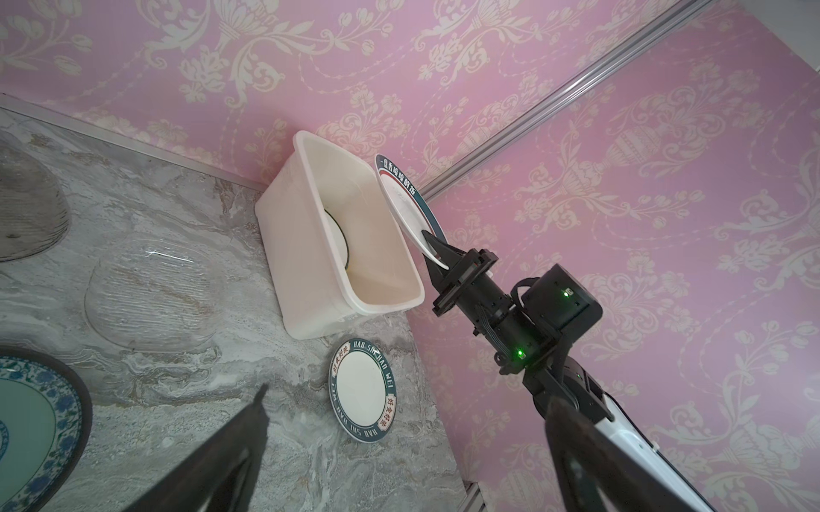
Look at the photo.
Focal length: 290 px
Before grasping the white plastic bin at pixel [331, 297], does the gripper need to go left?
Yes.
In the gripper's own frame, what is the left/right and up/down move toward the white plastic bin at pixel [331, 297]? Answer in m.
left by 0.110; down by 0.169
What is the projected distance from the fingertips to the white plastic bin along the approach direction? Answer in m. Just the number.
0.304
